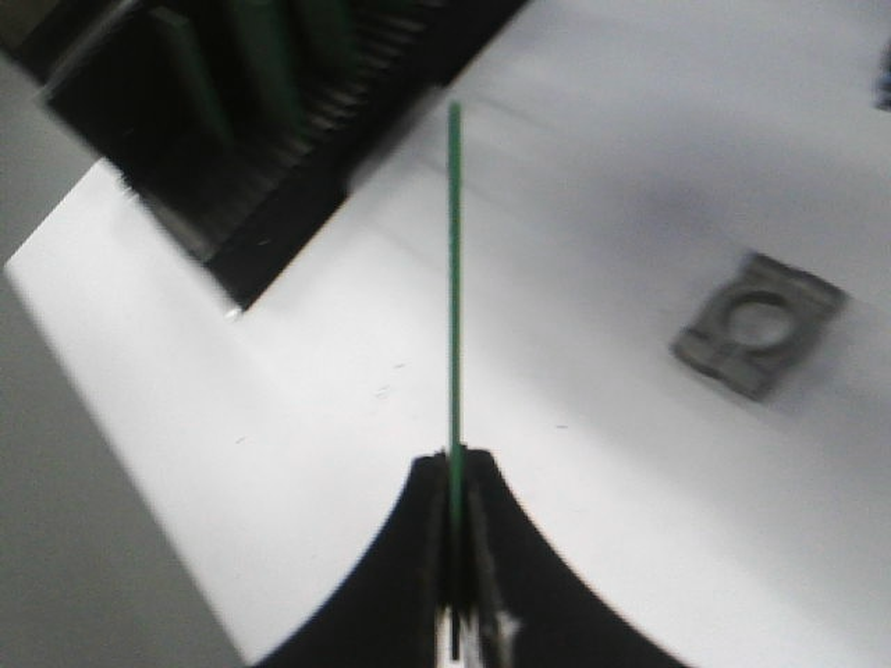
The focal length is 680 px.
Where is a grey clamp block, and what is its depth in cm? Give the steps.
Position in the image: (766, 319)
Opposite edges: (714, 377), (804, 272)
Size in the image = √((804 − 714)² + (377 − 272)²) = 138 px
Actual size ≈ 5.3 cm
Distance from the camera = focal length × actual size / size in the image = 680 × 5.3 / 138 = 26.1 cm
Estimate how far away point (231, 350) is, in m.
0.398
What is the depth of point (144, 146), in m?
0.487
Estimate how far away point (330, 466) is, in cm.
33.3
